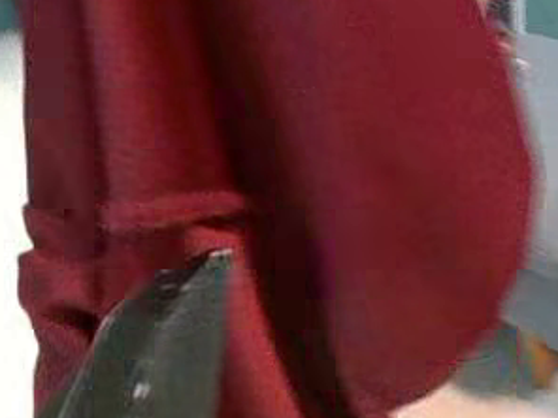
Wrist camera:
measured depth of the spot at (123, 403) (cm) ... 7.9
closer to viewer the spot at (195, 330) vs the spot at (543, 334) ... spot at (195, 330)
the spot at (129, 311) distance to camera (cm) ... 9.5
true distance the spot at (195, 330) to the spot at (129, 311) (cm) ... 0.9
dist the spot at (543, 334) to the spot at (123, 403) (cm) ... 96.4
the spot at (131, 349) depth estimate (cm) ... 8.6
